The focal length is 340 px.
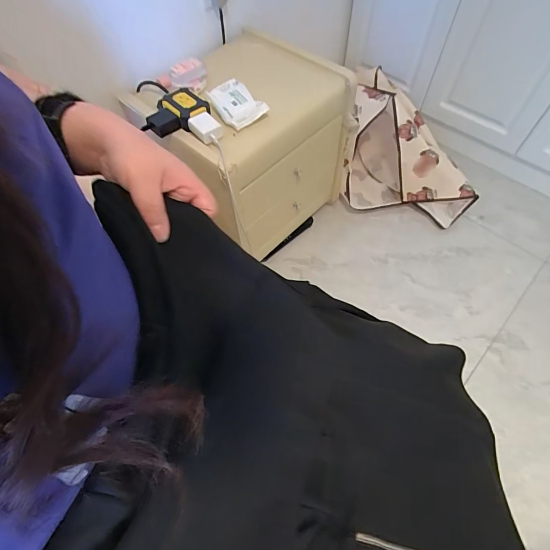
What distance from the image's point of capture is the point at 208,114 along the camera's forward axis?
0.764 metres

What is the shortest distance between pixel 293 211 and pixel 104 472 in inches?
37.53

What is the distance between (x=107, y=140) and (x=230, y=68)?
95.4 cm

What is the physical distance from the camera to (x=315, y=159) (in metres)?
0.976

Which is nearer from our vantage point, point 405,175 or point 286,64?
point 286,64

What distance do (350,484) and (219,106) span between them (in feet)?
2.581

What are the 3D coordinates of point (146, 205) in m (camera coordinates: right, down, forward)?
(-0.112, -0.061, 0.299)

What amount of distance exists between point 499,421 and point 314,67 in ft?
3.549

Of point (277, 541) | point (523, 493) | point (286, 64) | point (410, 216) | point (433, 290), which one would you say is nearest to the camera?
point (277, 541)

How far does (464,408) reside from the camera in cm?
42.1

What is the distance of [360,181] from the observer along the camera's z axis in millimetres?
1334

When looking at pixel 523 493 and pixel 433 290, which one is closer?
pixel 523 493

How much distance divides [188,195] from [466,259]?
1118 mm

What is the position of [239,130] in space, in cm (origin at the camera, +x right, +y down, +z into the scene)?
(-8.1, -33.1, 78.2)

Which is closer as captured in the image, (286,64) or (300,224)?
(286,64)

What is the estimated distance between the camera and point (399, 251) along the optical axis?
3.919 feet

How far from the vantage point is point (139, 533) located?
0.718ft

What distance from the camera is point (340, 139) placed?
1.061m

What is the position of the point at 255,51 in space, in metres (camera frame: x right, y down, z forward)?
(-0.060, -0.676, 1.031)

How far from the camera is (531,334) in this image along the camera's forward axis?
1034mm

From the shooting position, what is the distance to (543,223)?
127.8 cm

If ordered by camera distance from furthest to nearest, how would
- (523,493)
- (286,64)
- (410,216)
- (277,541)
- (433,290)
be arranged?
(410,216) > (433,290) > (286,64) > (523,493) > (277,541)

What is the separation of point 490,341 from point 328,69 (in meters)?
0.912
